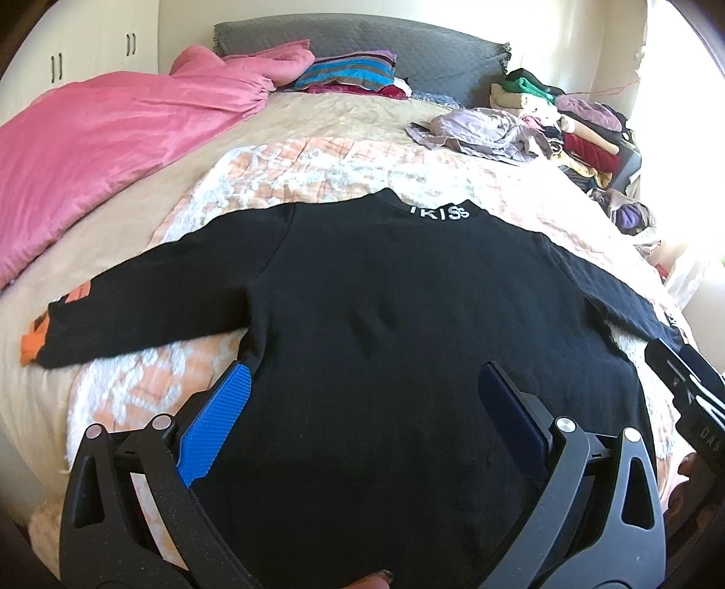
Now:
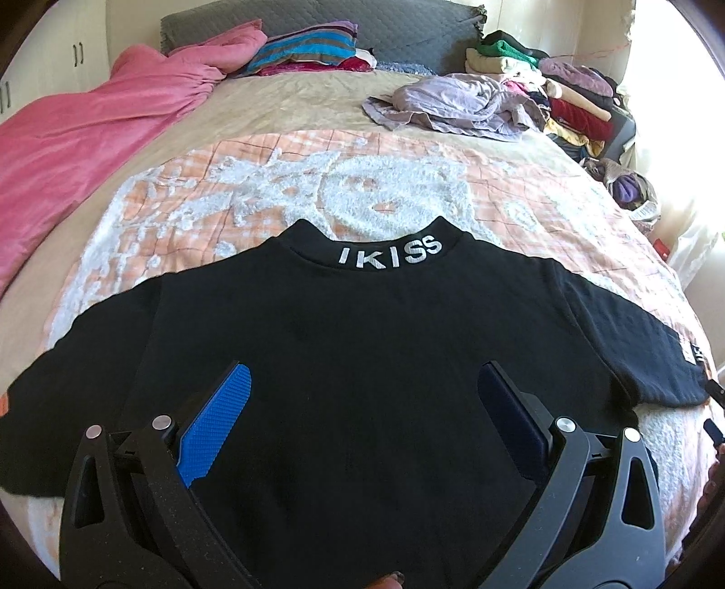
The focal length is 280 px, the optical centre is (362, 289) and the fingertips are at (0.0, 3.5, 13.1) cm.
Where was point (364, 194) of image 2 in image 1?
[417, 184]
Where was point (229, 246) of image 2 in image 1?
[334, 198]
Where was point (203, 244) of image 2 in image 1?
[313, 196]
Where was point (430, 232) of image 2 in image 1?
[461, 206]
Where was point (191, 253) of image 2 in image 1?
[308, 198]
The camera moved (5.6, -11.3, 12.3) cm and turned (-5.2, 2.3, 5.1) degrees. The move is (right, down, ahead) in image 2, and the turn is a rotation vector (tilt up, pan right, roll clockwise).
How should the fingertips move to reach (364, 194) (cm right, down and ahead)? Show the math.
Match in image 1: (417, 184)
Lens distortion: too large to triangulate
Depth ≈ 30.1 cm
Right of the camera ≈ 0.2 cm
Down from the camera ≈ -10.6 cm
Offset = (right, down, depth) - fingertips = (0.2, -10.6, 30.1) - (0.0, 3.5, 13.1) = (0.2, -14.1, 17.0) cm
Would closing now pinch that exact spot? no
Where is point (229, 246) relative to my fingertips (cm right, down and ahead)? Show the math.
Match in image 1: (334, 198)
Lens distortion: too large to triangulate
Depth ≈ 23.5 cm
Right of the camera ≈ -12.2 cm
Down from the camera ≈ -4.0 cm
Offset = (right, down, depth) - fingertips = (-12.2, -4.0, 23.5) - (0.0, 3.5, 13.1) = (-12.2, -7.5, 10.4) cm
Would closing now pinch that exact spot? no
